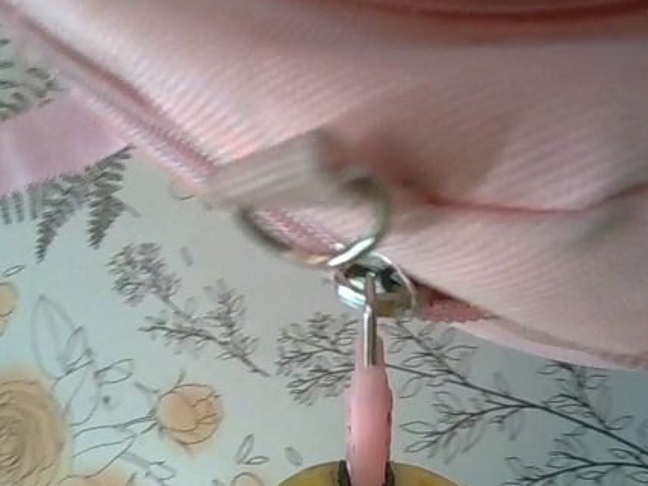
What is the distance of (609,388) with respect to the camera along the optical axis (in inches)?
5.27

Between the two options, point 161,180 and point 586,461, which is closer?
point 586,461

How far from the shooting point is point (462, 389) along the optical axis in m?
0.143

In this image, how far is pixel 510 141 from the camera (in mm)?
65

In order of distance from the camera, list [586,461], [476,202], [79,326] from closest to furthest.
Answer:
[476,202]
[586,461]
[79,326]

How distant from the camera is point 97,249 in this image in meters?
0.180

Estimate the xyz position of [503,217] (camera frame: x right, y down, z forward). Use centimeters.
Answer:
(2.0, -0.3, 6.6)

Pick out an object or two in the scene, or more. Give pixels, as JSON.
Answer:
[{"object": "small metal ring", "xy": [377, 286]}]

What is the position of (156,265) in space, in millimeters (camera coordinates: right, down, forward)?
(-48, 7, 174)

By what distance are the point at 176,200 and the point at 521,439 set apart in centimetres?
11.6

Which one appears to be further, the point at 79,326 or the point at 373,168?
the point at 79,326

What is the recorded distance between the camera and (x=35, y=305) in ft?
0.594

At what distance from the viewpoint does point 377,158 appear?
0.227 feet

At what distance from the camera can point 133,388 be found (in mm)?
165

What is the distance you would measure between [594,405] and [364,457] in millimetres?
79

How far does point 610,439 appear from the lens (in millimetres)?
131

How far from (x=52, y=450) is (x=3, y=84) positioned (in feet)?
0.404

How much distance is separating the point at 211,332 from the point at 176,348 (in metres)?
0.011
